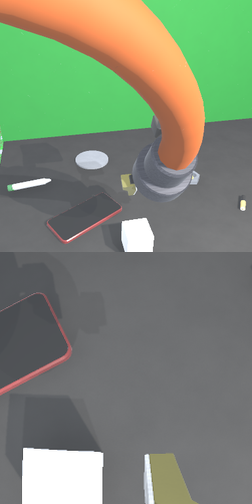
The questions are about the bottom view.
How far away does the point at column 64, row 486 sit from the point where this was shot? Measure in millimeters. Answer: 164 millimeters or so.
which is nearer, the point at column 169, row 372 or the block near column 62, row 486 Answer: Closer: the block near column 62, row 486
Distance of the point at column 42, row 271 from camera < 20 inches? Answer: Yes.
